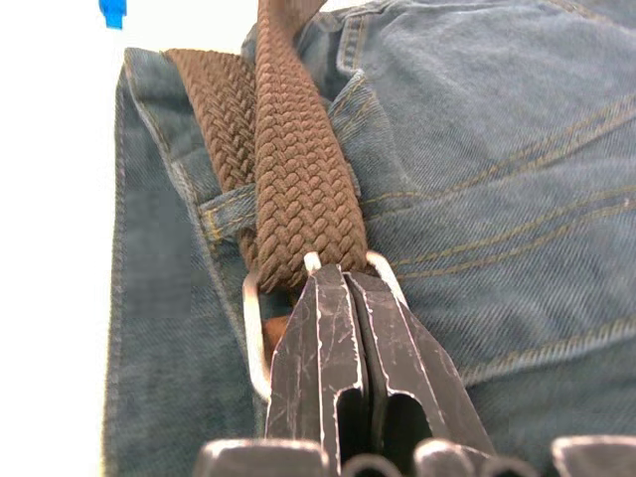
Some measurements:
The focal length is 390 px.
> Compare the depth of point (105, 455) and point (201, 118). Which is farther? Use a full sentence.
Measured from the camera, the farther of point (105, 455) and point (201, 118) is point (201, 118).
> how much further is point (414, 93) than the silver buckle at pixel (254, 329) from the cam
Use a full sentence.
The depth of point (414, 93) exceeds that of the silver buckle at pixel (254, 329) by 8.0 cm.
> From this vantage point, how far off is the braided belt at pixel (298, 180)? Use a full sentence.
Seen from the camera, the braided belt at pixel (298, 180) lies at a depth of 11.2 cm.
